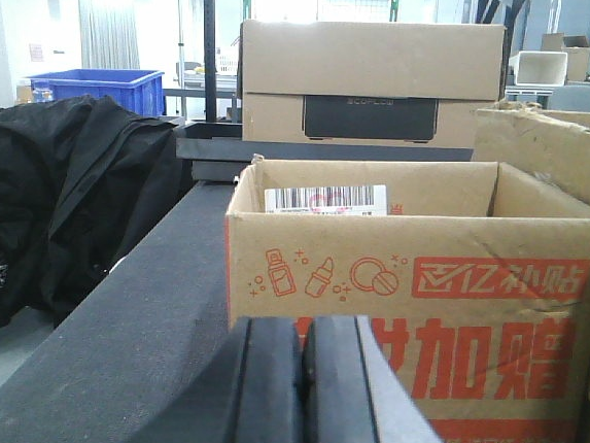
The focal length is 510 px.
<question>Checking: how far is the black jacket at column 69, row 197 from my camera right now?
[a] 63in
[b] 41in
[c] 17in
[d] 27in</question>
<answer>b</answer>
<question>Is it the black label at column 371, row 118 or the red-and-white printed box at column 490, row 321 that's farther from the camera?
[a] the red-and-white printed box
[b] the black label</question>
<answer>b</answer>
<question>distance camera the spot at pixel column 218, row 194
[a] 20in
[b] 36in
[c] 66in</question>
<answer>b</answer>
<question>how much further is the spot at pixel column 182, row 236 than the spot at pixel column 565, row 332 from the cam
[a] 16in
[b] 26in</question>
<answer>a</answer>
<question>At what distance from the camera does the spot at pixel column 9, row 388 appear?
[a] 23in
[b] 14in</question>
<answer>b</answer>
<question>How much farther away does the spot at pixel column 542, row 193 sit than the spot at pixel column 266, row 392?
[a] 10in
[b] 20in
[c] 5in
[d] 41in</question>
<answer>a</answer>
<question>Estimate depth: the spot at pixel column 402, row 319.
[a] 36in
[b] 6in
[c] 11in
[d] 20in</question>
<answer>c</answer>
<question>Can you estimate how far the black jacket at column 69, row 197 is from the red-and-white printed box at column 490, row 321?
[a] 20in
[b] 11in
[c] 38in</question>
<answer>c</answer>
